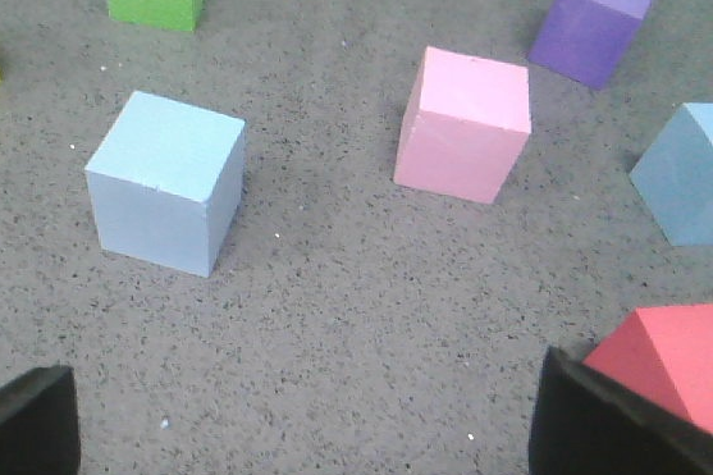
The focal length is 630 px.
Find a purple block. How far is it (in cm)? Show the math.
Position in the image: (594, 18)
Edge pixels: (553, 3), (632, 38)
Apparent size = sqrt((632 - 553)**2 + (38 - 3)**2) = 86 px
Real size ~ 5.9 cm
Distance from the camera = focal length * real size / apparent size = 630 * 5.9 / 86 = 43.2 cm
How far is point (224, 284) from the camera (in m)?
0.331
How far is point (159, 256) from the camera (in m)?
0.328
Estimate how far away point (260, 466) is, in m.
0.277
